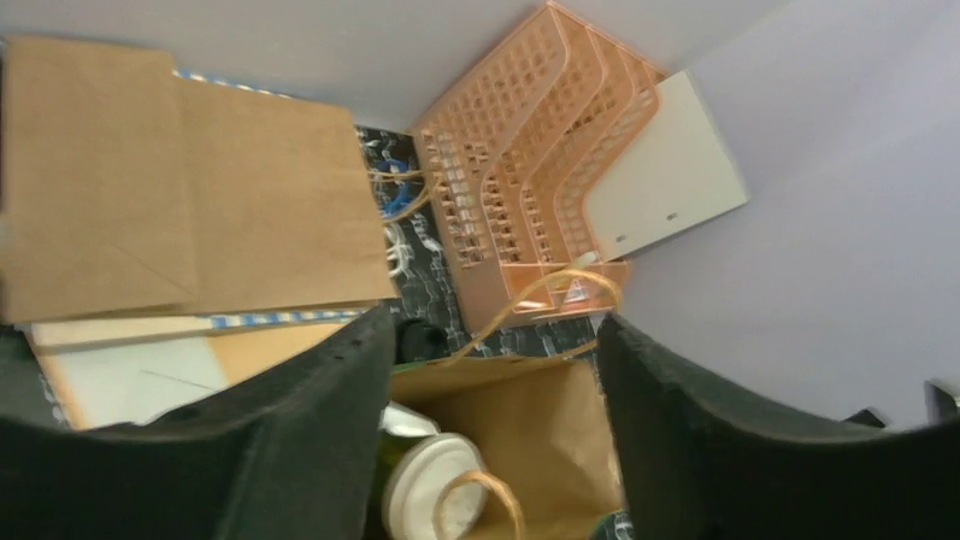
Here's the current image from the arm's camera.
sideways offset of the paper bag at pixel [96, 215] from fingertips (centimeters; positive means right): -31.2
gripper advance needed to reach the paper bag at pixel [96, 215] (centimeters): 19.8
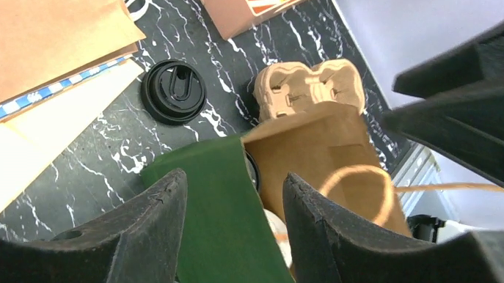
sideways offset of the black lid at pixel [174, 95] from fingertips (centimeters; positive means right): -8.2
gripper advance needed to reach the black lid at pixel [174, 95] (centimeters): 22.6
